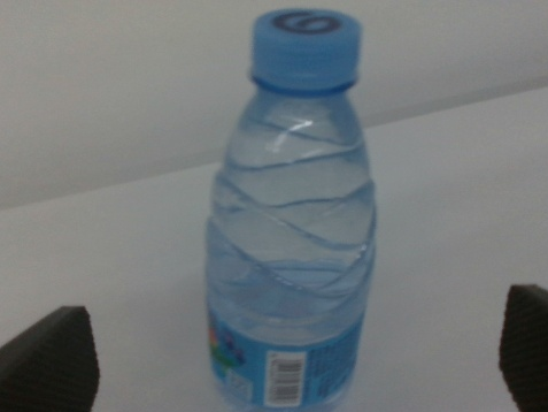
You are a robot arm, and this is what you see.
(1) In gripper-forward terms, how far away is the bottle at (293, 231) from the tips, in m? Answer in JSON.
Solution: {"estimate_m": 0.058}
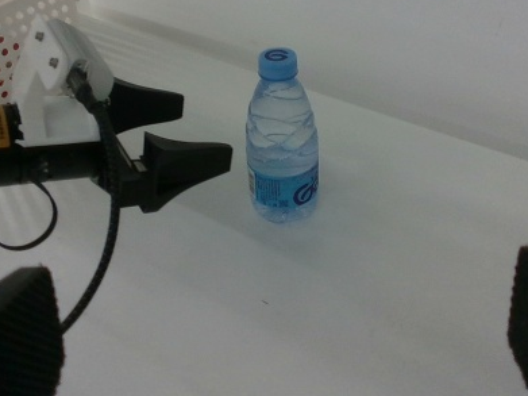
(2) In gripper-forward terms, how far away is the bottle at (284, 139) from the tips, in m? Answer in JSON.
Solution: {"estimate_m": 0.398}
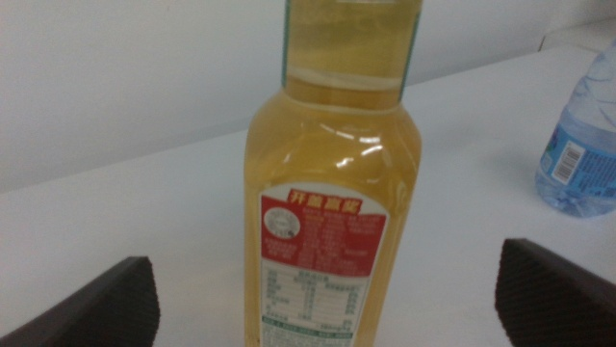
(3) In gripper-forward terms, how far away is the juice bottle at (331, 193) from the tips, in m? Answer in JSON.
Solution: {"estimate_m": 0.022}
